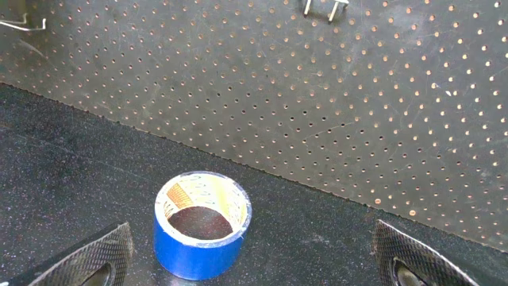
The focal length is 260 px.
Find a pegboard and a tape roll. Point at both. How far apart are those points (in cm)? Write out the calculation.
Pegboard: at (352, 103), depth ≈ 32.0 cm
Tape roll: at (196, 258), depth ≈ 21.3 cm
Gap in the image plane ≈ 22.2 cm
Depth gap = 32.0 − 21.3 = 10.7 cm
Total distance = √(gap in the image plane² + depth gap²) = √(22.2² + 10.7²) = 24.6 cm
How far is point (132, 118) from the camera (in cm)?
38.9
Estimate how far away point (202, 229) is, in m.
0.278
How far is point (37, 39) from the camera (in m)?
0.364
